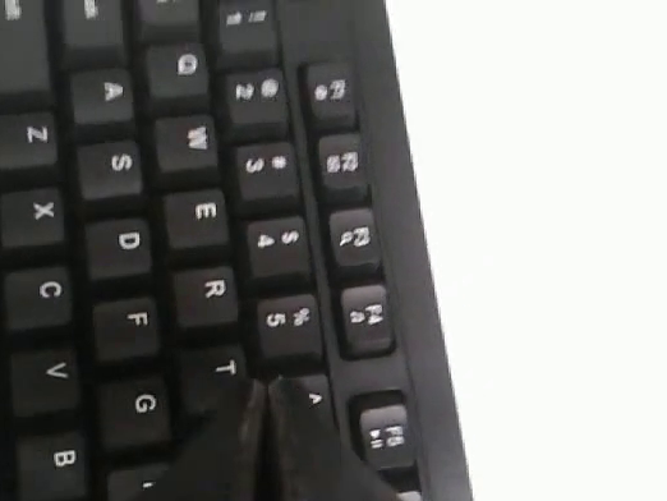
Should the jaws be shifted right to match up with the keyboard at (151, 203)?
No.
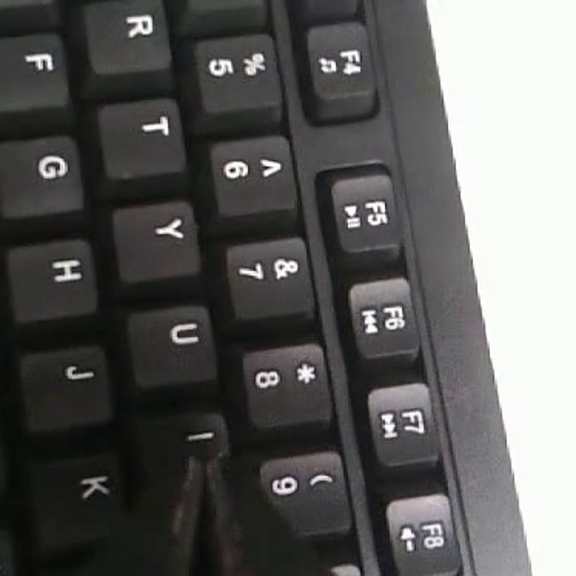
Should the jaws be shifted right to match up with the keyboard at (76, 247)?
No.
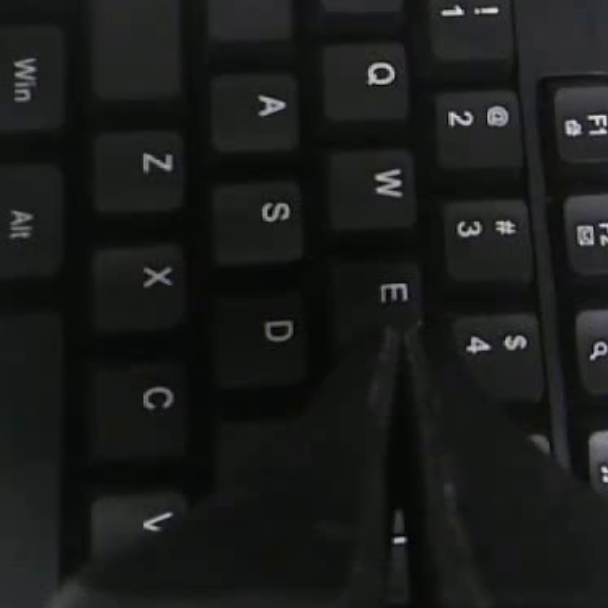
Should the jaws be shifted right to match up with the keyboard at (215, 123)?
No.
